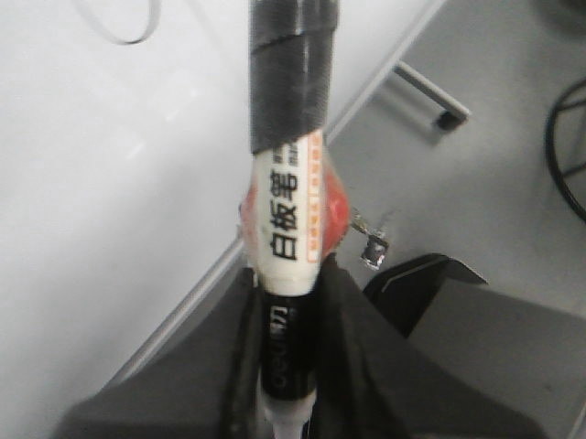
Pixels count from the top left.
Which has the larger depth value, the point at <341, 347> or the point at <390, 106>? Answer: point at <390, 106>
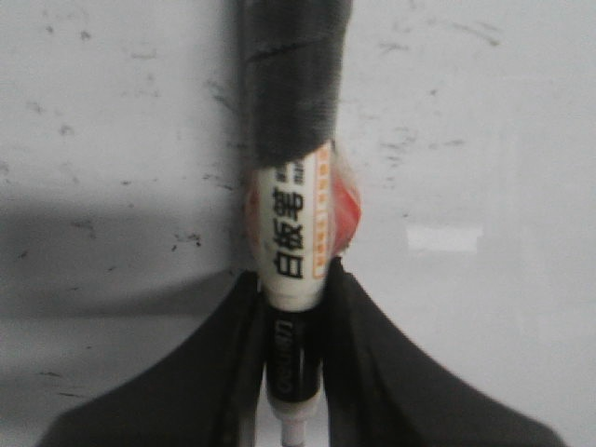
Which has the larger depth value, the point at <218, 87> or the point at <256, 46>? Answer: point at <218, 87>
